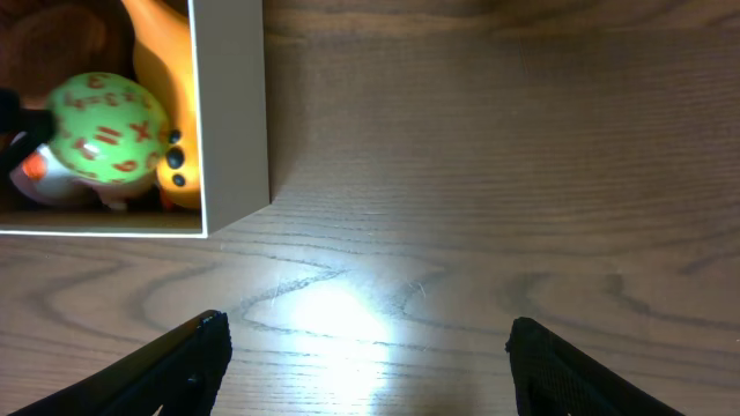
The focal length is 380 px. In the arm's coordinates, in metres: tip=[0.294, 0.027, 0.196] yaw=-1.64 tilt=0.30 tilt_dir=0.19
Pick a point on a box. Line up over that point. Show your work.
Box: pixel (227, 19)
Where the gripper would land: (388, 215)
Error right in the picture ≈ -0.097 m
Error up in the picture ≈ 0.129 m
Picture right, in the arm's axes = (cos(yaw), sin(yaw)) = (cos(-1.64), sin(-1.64)) = (-0.069, -0.998)
Picture up, in the arm's axes = (-sin(yaw), cos(yaw)) = (0.998, -0.069)
Move = error right * picture right + error up * picture up = -0.097 * (-0.069, -0.998) + 0.129 * (0.998, -0.069) = (0.135, 0.088) m
New position = tip + move = (0.294, 0.027) + (0.135, 0.088) = (0.429, 0.115) m
Distance to move = sqrt(0.135^2 + 0.088^2) = 0.161 m
Lined up to begin with (within 0.02 m)? 0.161 >= 0.02, so no
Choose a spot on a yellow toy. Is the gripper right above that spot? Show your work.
Yellow toy: pixel (163, 52)
Where the gripper would land: (388, 215)
Error right in the picture ≈ -0.140 m
Error up in the picture ≈ 0.111 m
Picture right, in the arm's axes = (cos(yaw), sin(yaw)) = (cos(-1.64), sin(-1.64)) = (-0.069, -0.998)
Picture up, in the arm's axes = (-sin(yaw), cos(yaw)) = (0.998, -0.069)
Move = error right * picture right + error up * picture up = -0.140 * (-0.069, -0.998) + 0.111 * (0.998, -0.069) = (0.120, 0.132) m
New position = tip + move = (0.294, 0.027) + (0.120, 0.132) = (0.414, 0.159) m
Distance to move = sqrt(0.120^2 + 0.132^2) = 0.178 m
Lined up (within 0.02 m)? 0.178 >= 0.02, so no
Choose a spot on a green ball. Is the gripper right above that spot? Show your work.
Green ball: pixel (109, 140)
Where the gripper would land: (388, 215)
Error right in the picture ≈ -0.151 m
Error up in the picture ≈ 0.055 m
Picture right, in the arm's axes = (cos(yaw), sin(yaw)) = (cos(-1.64), sin(-1.64)) = (-0.069, -0.998)
Picture up, in the arm's axes = (-sin(yaw), cos(yaw)) = (0.998, -0.069)
Move = error right * picture right + error up * picture up = -0.151 * (-0.069, -0.998) + 0.055 * (0.998, -0.069) = (0.065, 0.147) m
New position = tip + move = (0.294, 0.027) + (0.065, 0.147) = (0.359, 0.174) m
Distance to move = sqrt(0.065^2 + 0.147^2) = 0.161 m
Lined up (within 0.02 m)? 0.161 >= 0.02, so no
